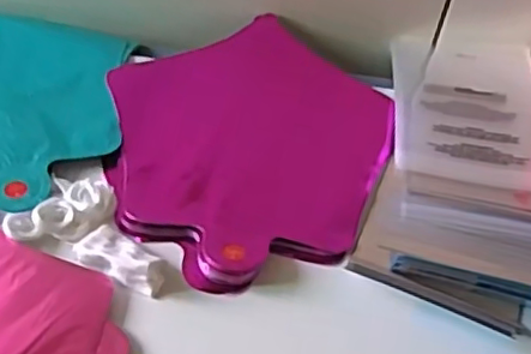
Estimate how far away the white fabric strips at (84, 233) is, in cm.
48.3
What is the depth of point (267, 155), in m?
0.546
